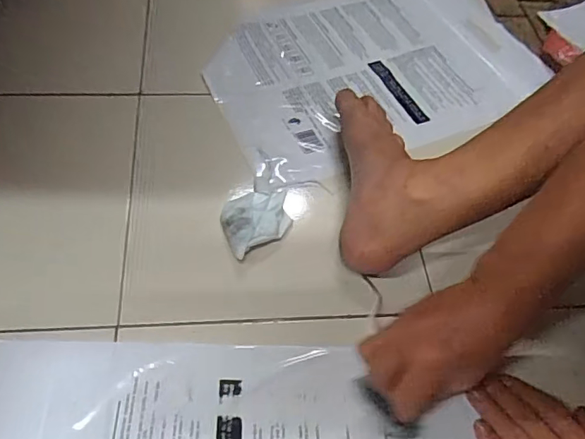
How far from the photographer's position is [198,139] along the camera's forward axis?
687mm

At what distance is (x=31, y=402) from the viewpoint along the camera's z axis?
388 millimetres

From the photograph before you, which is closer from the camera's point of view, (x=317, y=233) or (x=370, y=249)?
(x=370, y=249)

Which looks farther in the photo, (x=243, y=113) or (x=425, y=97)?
(x=425, y=97)

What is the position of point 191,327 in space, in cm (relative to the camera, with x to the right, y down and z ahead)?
(-9.2, 9.9, 43.8)

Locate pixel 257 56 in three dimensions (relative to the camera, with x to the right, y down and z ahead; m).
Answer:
(-0.048, -0.218, 0.648)

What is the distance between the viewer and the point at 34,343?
411 mm

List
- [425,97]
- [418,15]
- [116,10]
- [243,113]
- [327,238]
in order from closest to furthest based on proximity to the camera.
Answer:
[327,238], [243,113], [425,97], [418,15], [116,10]

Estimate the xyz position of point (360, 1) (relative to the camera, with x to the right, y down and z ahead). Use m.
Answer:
(0.101, -0.330, 0.742)

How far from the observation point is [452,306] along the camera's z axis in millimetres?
385

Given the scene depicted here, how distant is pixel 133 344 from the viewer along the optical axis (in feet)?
1.386

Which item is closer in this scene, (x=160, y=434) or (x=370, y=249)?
(x=160, y=434)

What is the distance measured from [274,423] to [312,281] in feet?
0.452

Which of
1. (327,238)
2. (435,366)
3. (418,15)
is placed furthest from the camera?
(418,15)

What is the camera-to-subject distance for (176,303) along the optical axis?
450mm

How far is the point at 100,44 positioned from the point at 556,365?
0.983 m

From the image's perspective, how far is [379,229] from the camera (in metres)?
0.447

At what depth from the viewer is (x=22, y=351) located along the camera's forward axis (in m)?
0.406

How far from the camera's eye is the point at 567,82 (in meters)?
0.413

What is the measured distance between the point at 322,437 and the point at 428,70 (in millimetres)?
491

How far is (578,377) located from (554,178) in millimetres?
216

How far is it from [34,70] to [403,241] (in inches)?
35.94

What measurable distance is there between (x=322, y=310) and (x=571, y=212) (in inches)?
8.58
